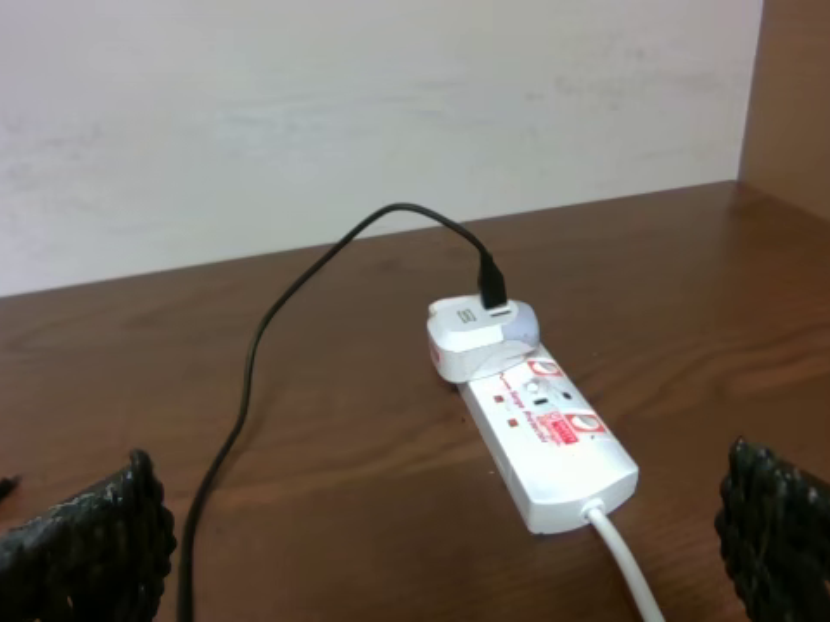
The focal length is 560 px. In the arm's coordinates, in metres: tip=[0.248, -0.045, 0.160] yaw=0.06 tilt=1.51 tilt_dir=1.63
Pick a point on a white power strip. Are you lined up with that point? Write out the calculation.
White power strip: at (550, 431)
Where the gripper would land if lowered vertically: below the image
Error right in the image ~ 0.054 m
Error up in the image ~ 0.172 m
Image right, in the arm's axes = (cos(yaw), sin(yaw)) = (cos(0.06), sin(0.06)) = (0.998, 0.060)
Image up, in the arm's axes = (-sin(yaw), cos(yaw)) = (-0.060, 0.998)
Move = error right * image right + error up * image up = 0.054 * (0.998, 0.060) + 0.172 * (-0.060, 0.998) = (0.044, 0.175) m
Goal = tip + move = (0.248, -0.045) + (0.044, 0.175) = (0.292, 0.130) m
Length of the move = sqrt(0.044**2 + 0.175**2) = 0.180 m
Lined up (within 0.02 m)? 0.180 >= 0.02, so no
